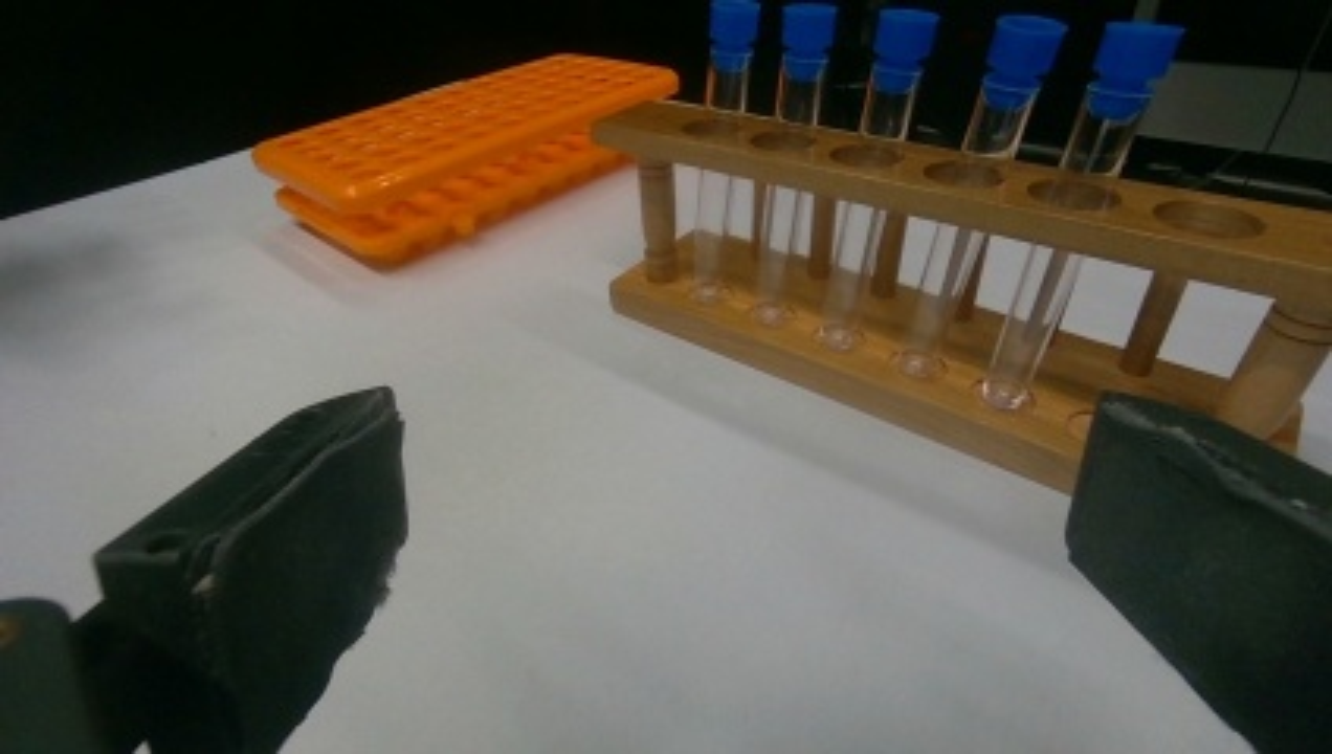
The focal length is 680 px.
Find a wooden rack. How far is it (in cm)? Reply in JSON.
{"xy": [1226, 243], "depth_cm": 15.7}
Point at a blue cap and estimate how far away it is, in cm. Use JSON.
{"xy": [903, 39], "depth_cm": 18.9}
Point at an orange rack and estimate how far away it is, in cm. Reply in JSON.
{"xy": [428, 164], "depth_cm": 34.7}
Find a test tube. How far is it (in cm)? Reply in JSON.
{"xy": [1135, 54], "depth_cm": 16.2}
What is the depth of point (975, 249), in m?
0.21
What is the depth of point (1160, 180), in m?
1.75
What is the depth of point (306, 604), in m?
0.07
